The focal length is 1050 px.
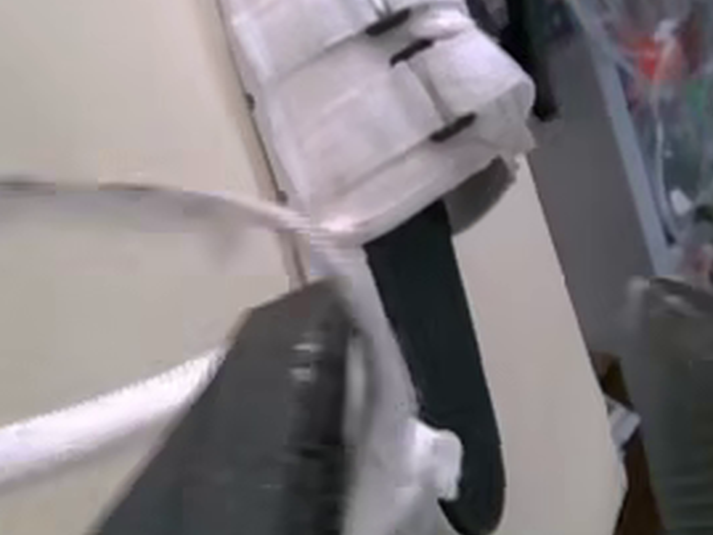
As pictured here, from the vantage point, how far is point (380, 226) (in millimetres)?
330

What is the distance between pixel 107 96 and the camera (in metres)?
0.27

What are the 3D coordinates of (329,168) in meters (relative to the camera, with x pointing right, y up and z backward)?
(-0.008, 0.031, -0.330)

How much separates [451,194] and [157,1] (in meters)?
0.12

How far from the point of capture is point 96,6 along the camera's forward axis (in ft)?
0.90

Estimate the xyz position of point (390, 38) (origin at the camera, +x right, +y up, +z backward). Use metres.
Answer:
(0.011, 0.071, -0.324)

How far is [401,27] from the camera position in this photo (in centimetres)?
32.4

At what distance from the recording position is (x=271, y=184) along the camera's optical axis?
0.34 meters

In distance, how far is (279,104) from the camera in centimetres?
33.2

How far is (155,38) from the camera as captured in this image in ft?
0.98

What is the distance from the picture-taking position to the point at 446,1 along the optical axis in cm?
33.1

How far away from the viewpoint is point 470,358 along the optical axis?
0.38 meters

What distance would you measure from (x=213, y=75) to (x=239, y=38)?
1.8 centimetres

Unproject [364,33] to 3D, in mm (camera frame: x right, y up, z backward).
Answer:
(2, 73, -324)
